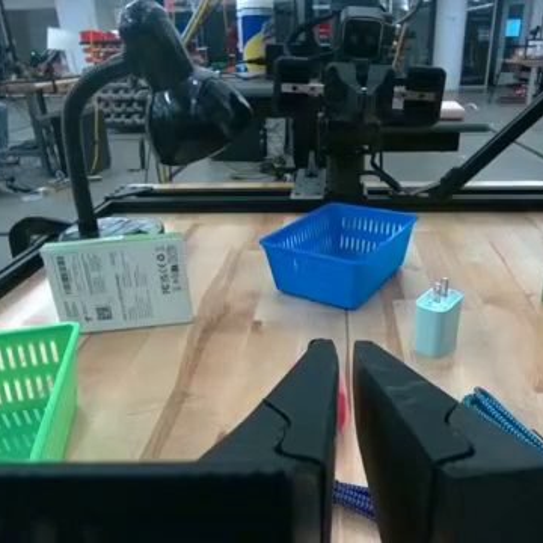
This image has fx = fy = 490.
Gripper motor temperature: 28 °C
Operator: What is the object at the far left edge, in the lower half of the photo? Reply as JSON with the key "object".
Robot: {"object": "green plastic basket"}
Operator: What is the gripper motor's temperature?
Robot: The gripper motor is at 28 °C.
Operator: what length is the pale blue plug at (438, 320)
Robot: Approximately 6.7 centimeters.
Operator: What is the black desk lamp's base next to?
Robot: The lamp's base is next to a white box with printed text on it.
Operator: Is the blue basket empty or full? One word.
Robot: Empty
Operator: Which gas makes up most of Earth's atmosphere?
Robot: Nitrogen
